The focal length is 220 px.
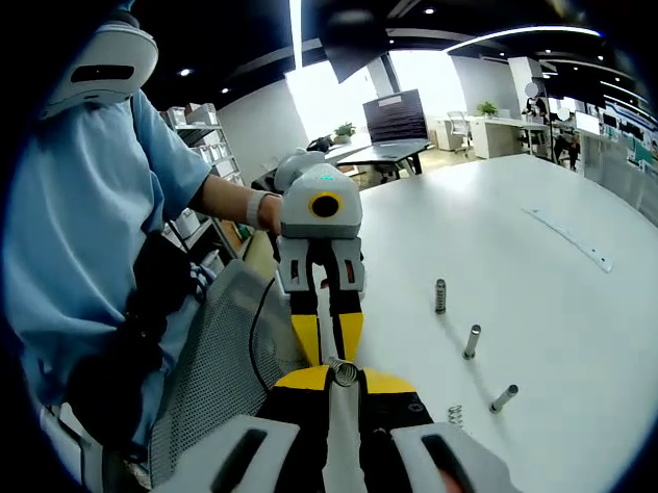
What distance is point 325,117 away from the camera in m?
3.699

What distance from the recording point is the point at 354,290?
0.186m

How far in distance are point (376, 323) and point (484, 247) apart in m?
0.261

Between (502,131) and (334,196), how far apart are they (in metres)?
3.974

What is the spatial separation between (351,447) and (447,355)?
0.526 feet

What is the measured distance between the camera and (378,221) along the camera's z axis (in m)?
0.567

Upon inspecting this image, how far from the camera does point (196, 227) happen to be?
1.748m

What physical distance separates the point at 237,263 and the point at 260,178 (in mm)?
975

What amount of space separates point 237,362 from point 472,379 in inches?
11.47

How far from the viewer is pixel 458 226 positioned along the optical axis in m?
0.430

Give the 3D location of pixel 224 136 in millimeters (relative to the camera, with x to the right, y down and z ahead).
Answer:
(-1720, -1823, 3008)

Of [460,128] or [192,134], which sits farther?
[460,128]

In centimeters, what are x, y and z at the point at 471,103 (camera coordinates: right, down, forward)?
(284.6, -304.4, 312.5)

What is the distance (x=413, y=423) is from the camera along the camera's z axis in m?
0.054

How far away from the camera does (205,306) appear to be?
0.255 metres

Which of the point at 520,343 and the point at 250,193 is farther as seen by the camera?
the point at 250,193

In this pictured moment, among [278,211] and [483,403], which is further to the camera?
[278,211]

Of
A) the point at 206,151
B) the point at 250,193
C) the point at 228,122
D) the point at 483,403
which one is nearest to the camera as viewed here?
the point at 483,403

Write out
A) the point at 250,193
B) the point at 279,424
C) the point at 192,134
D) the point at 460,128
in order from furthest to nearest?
the point at 460,128 → the point at 192,134 → the point at 250,193 → the point at 279,424

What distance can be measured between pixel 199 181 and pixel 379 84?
4.406 meters

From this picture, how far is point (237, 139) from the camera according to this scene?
3.809m

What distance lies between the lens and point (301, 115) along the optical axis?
3715mm

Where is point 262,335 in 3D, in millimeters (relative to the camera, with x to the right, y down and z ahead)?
(-102, 134, 306)
